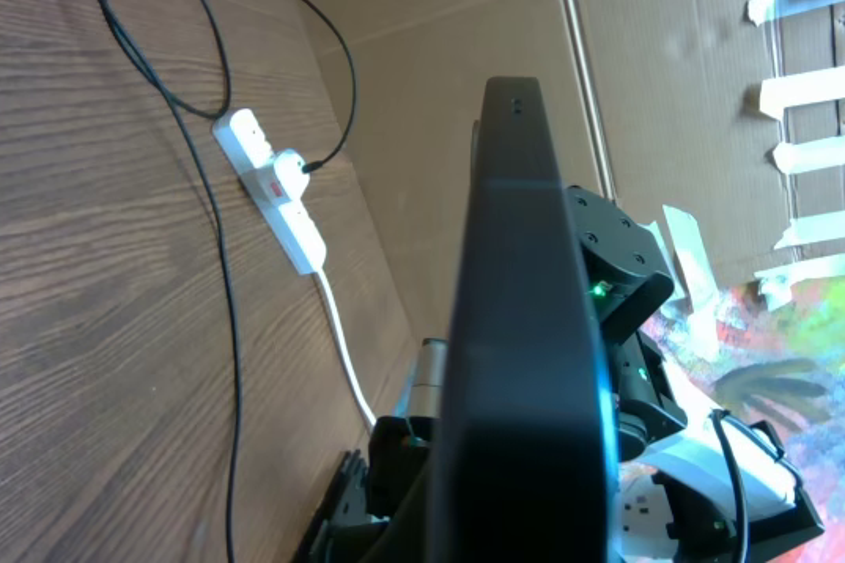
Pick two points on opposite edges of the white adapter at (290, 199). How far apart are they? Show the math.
Actual size ≈ 20.0 cm
Opposite edges: (236, 112), (325, 255)
Apparent size = sqrt((325 - 236)^2 + (255 - 112)^2) = 168 px
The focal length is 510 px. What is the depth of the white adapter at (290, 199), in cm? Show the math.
Distance from the camera = focal length * actual size / apparent size = 510 * 20.0 / 168 = 60.7 cm
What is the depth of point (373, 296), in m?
0.879
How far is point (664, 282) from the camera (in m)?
0.239
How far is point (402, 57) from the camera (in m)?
0.878
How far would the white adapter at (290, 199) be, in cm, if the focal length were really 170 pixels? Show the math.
Distance from the camera = focal length * actual size / apparent size = 170 * 20.0 / 168 = 20.2 cm
